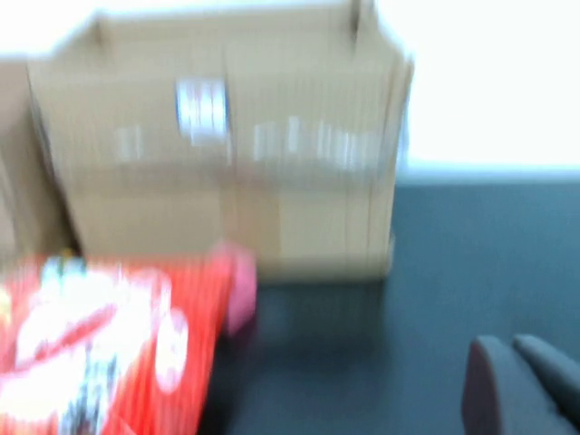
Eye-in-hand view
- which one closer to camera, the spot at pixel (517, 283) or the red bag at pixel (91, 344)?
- the red bag at pixel (91, 344)
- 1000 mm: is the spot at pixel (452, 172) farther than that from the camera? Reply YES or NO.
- NO
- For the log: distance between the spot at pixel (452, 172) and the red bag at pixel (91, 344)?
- 457 mm
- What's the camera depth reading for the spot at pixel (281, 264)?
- 504 mm
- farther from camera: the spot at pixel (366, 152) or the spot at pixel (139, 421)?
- the spot at pixel (366, 152)
